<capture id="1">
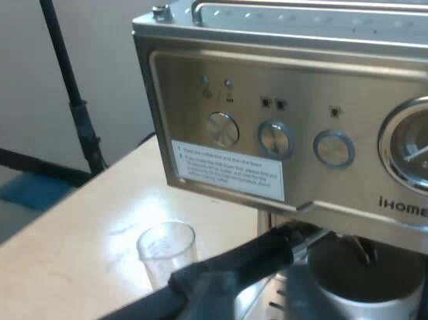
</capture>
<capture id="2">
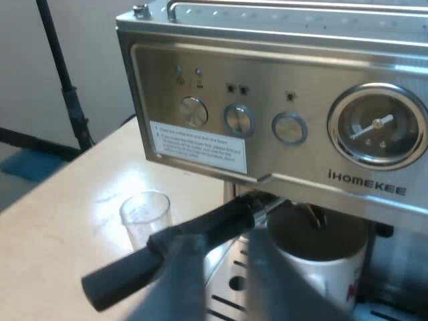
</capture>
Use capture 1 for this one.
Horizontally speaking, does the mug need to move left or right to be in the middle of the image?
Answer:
left
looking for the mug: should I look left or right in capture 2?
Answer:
right
